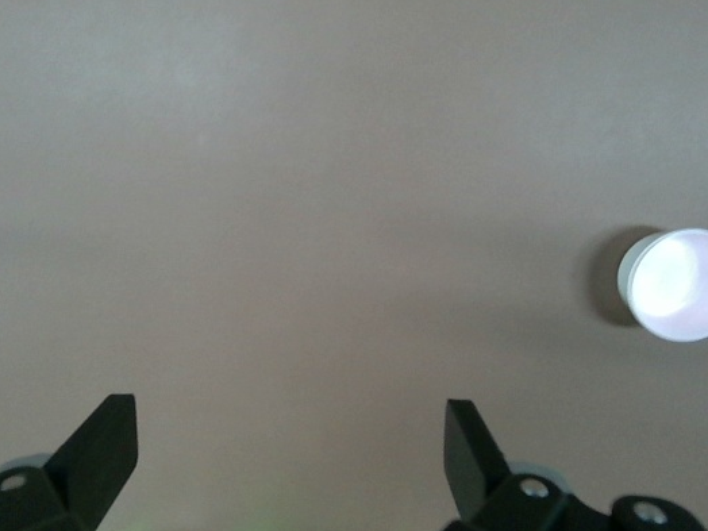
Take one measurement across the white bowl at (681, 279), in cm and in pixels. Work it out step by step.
Physical size ≈ 11.9 cm
Edges: (683, 230), (683, 341)
Size in the image = 341 - 230 = 111 px
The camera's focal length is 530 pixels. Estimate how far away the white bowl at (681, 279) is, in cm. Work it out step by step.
Distance from the camera = focal length * physical size / size in the image = 530 * 11.9 / 111 = 56.8 cm
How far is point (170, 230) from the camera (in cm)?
59.7
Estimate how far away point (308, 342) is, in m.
0.612
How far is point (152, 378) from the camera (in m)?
0.625
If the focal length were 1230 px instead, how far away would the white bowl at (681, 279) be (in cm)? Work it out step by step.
Distance from the camera = focal length * physical size / size in the image = 1230 * 11.9 / 111 = 131.9 cm
